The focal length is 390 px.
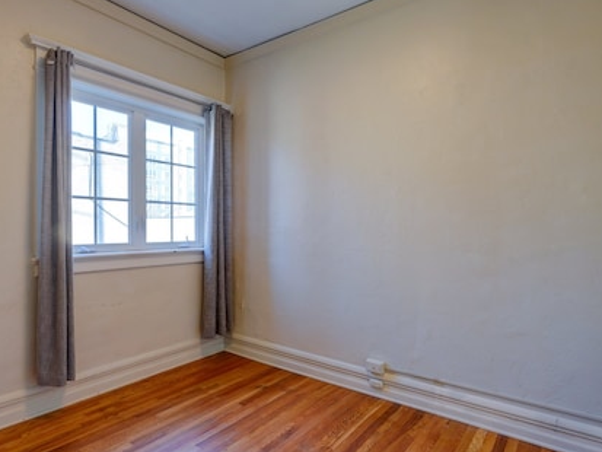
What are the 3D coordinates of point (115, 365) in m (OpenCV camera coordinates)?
(-1.27, 0.95, 2.53)

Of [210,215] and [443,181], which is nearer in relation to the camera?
[443,181]

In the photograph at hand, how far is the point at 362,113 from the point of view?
266 centimetres

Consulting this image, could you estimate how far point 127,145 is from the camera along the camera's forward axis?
8.84 feet

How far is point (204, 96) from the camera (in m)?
3.11

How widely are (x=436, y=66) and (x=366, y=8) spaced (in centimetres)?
67

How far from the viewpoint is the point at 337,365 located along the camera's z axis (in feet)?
8.99

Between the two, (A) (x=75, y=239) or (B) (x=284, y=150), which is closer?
(A) (x=75, y=239)

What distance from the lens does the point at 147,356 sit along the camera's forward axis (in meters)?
2.74

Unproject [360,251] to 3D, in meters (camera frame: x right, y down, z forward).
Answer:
(0.40, 0.18, 2.67)

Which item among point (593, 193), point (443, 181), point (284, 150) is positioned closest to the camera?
point (593, 193)

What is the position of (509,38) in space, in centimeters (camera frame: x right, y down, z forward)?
(112, -101, 218)

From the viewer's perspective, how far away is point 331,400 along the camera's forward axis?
2.49m

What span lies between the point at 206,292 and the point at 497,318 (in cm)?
207

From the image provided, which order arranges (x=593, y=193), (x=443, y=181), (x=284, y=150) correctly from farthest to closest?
(x=284, y=150) > (x=443, y=181) > (x=593, y=193)

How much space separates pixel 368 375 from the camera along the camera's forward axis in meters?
2.60

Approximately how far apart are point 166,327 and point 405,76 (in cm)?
245

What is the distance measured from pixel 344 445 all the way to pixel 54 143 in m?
2.29

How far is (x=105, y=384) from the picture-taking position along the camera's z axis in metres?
2.47

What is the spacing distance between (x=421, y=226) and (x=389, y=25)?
4.34ft

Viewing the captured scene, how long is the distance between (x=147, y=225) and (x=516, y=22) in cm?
263

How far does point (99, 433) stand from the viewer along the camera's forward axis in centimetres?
198

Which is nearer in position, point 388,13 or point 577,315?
point 577,315
